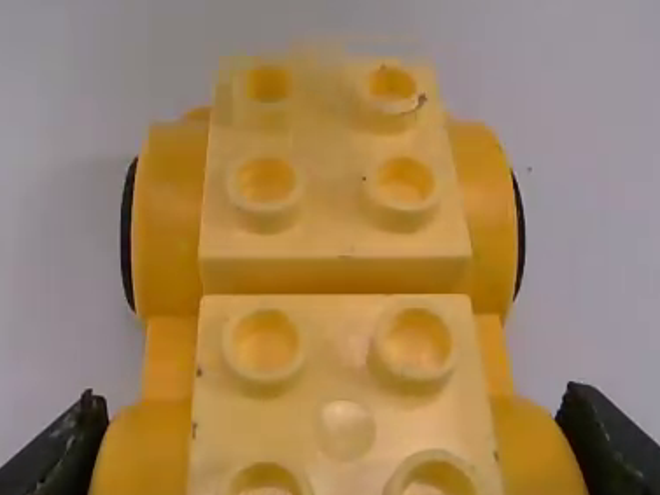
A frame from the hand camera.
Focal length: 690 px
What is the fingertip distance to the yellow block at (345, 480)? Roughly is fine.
3 cm

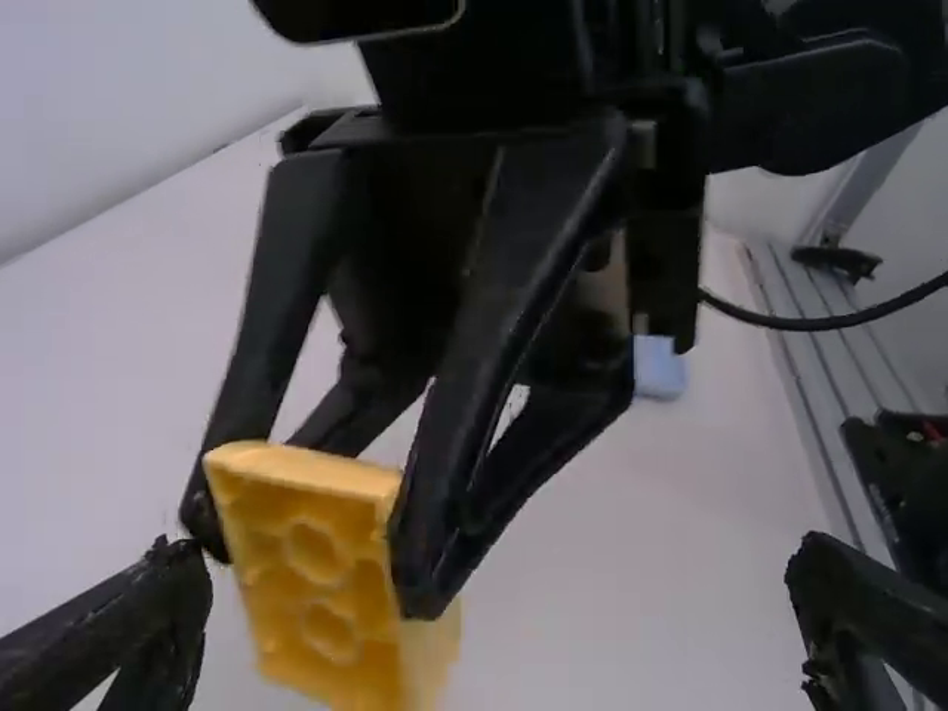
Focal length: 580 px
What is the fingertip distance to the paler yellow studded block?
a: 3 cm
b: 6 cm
a

